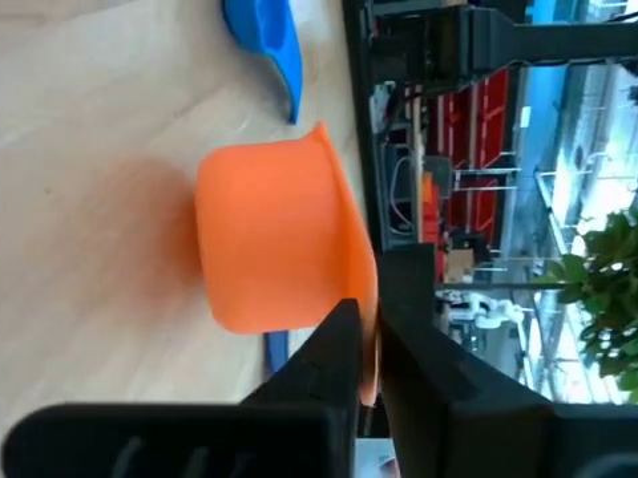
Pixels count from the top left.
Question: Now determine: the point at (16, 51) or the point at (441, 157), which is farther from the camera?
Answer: The point at (441, 157).

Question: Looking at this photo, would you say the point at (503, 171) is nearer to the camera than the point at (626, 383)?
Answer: No.

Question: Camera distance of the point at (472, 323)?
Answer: Around 346 cm.

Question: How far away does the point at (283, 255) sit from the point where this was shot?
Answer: Around 14 cm.

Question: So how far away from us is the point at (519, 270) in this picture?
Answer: Around 455 cm.

